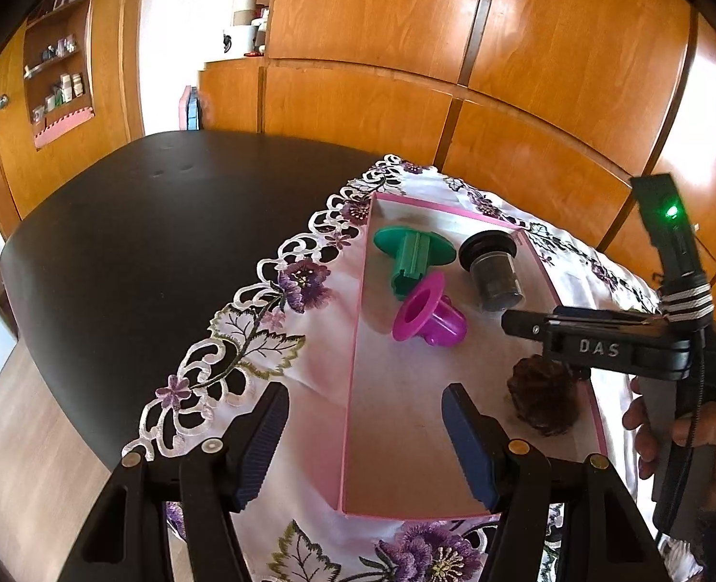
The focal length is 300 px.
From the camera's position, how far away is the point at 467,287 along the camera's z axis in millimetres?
263

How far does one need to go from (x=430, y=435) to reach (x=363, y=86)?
52.9 centimetres

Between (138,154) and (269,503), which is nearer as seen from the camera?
(269,503)

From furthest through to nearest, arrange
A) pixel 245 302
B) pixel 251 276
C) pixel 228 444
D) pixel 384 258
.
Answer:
1. pixel 384 258
2. pixel 251 276
3. pixel 245 302
4. pixel 228 444

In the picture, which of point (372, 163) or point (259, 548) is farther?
point (372, 163)

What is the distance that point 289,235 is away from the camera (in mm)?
292

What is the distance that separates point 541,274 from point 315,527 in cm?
29.4

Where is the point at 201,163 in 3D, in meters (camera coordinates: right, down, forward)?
(-0.262, -0.218, 0.414)

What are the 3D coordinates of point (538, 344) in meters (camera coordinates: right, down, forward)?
(0.162, 0.046, 0.227)

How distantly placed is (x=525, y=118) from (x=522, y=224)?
19.3cm

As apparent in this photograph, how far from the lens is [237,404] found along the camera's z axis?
165 millimetres

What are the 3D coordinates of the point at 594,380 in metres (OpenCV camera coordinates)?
(0.234, 0.084, 0.212)

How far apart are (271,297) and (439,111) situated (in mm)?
423

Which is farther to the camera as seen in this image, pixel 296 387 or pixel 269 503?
pixel 296 387

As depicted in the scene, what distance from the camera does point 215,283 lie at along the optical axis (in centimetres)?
23.6

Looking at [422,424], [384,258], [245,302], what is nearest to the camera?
[422,424]

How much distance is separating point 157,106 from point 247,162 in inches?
55.17

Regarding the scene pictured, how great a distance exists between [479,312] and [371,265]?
4.14 inches

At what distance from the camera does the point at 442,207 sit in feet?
1.03

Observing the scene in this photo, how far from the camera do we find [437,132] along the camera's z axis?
45.2cm

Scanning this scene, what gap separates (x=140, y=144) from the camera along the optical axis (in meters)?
0.51

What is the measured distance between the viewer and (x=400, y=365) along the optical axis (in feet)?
0.65

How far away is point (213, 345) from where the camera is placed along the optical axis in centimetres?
19.4
